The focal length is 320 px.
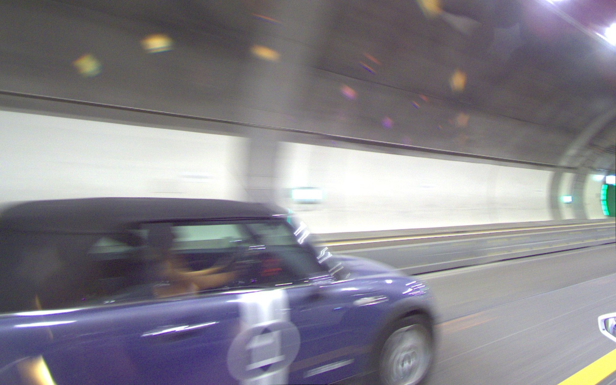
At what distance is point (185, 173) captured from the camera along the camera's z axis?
29.4 ft

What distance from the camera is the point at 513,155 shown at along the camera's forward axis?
16918 millimetres

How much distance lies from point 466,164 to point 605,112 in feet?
31.8

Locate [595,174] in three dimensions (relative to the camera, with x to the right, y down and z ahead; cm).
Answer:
(1973, -138, 2187)

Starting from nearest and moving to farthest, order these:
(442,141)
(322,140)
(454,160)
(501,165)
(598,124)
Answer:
(322,140), (442,141), (454,160), (501,165), (598,124)

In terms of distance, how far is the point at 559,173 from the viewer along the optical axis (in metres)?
20.0

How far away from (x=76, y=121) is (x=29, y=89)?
1.00 m

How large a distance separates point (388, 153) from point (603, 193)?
79.4 ft

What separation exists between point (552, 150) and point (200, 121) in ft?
65.3

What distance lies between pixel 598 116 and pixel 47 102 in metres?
25.0

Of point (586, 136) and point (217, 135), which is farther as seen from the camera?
point (586, 136)

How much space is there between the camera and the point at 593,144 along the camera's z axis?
796 inches

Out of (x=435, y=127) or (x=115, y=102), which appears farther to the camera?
(x=435, y=127)

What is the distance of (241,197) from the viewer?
385 inches

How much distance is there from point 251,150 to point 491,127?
11493 mm

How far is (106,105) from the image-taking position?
7627 mm

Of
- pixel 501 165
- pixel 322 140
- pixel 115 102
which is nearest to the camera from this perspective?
pixel 115 102

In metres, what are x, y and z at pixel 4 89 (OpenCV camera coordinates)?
(-6.45, -2.15, 6.67)

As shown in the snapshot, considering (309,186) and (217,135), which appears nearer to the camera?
(217,135)

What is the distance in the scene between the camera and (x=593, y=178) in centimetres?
2185

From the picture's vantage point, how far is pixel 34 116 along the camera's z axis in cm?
708

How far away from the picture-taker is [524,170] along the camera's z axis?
59.4 ft

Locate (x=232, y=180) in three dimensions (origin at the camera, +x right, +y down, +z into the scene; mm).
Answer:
(-2380, -416, 9646)
